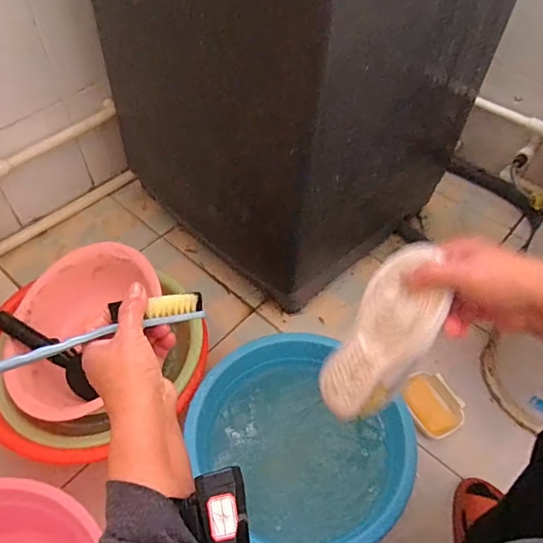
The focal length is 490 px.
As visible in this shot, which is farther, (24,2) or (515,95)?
(515,95)

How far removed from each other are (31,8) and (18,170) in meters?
0.330

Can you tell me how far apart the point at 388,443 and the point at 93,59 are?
94.6 centimetres

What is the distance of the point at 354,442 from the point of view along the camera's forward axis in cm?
78.0

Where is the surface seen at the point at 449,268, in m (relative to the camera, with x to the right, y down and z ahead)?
(0.150, -0.002, 0.411)

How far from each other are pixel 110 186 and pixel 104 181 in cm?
2.0

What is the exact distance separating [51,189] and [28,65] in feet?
0.950

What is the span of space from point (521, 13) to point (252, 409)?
3.264 feet

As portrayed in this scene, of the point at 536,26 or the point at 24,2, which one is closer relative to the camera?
the point at 24,2

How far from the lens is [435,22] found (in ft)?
2.703

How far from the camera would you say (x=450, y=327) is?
422 mm

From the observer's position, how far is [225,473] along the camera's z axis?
36.7 cm

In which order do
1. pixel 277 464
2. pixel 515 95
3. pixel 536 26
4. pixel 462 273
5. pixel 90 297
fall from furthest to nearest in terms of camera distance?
pixel 515 95, pixel 536 26, pixel 90 297, pixel 277 464, pixel 462 273

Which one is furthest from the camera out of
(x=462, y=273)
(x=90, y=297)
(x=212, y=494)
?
(x=90, y=297)

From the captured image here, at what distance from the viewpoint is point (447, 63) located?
87.3cm

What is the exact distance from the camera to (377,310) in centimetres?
45.1

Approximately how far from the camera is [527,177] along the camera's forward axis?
1.257 metres

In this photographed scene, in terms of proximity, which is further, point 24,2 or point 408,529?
point 24,2

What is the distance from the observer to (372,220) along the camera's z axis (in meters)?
1.057

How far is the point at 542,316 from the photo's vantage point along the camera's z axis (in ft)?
1.254

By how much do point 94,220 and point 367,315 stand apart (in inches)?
35.26

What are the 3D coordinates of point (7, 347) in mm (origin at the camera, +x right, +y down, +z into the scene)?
(-445, 128, 824)

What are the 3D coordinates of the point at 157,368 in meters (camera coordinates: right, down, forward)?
(-0.097, 0.082, 0.416)
